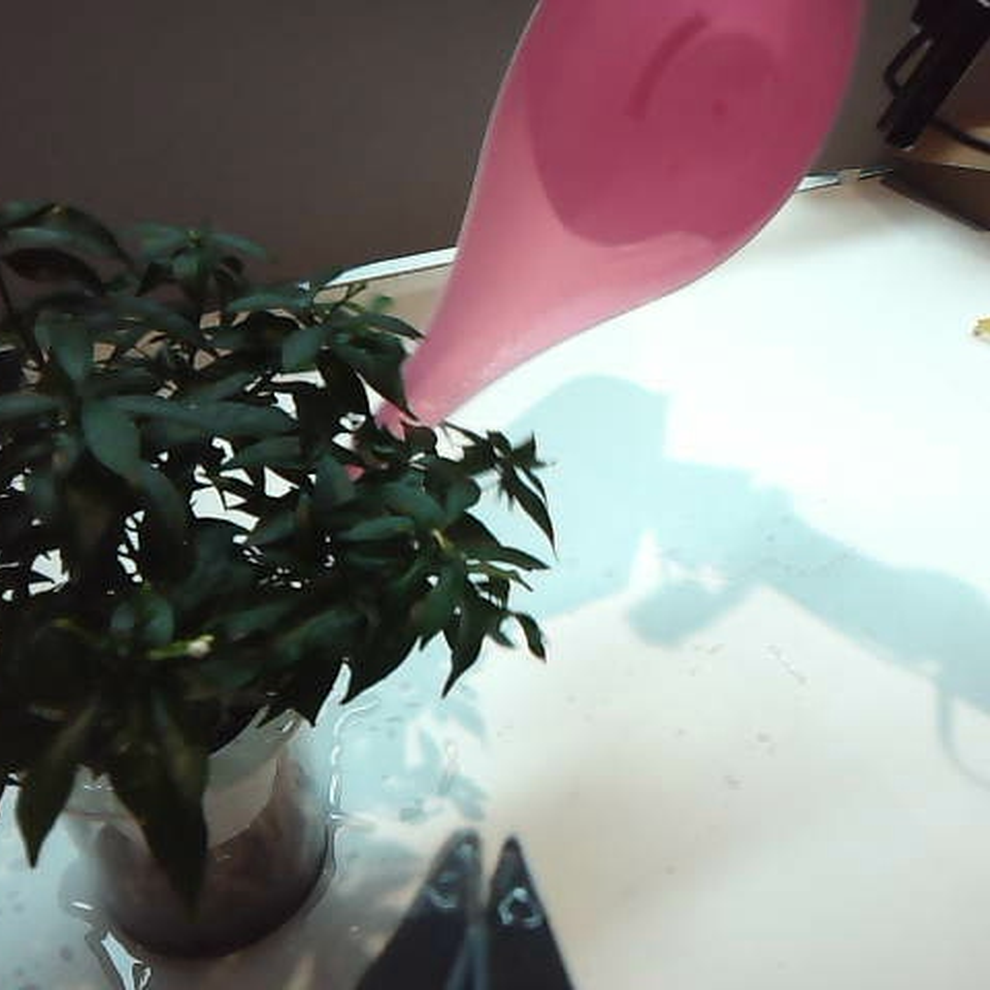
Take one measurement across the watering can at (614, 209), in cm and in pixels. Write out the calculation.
Actual size ≈ 10.9 cm
Endpoints: (480, 159), (731, 253)
Size in the image = √((731 - 480)² + (253 - 159)²) = 268 px
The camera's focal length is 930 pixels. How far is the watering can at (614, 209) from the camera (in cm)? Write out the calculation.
Depth = focal length · actual size / size in the image = 930 · 10.9 / 268 = 37.8 cm
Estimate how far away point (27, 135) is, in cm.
61.7
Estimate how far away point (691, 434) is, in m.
0.726
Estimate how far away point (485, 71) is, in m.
0.760
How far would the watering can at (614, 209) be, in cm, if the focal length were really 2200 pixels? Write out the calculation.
Depth = focal length · actual size / size in the image = 2200 · 10.9 / 268 = 89.5 cm
